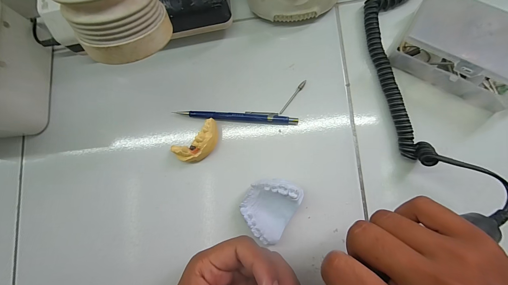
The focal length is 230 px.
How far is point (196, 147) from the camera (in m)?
0.238
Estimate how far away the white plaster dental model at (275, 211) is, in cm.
23.5
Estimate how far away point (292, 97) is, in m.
0.252
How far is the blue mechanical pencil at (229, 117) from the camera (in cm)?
25.6
